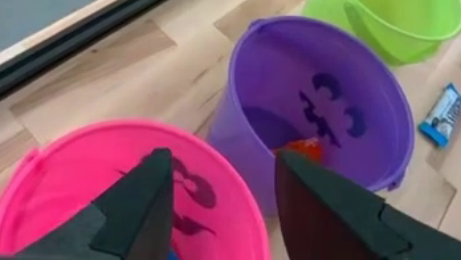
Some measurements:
Question: How far is it, along the gripper's heading, from the fingertips to the purple basket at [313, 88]? (Unit: cm) Number only.
Answer: 27.2

Question: how far to the pink bucket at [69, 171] from gripper tips in each direction
(Unit: cm)
Answer: left: 8.3 / down: 8.1 / forward: 13.5

Question: How far laterally do the gripper fingers have to travel to be aligned with the purple basket? (Unit: cm)
Answer: right: 10.4

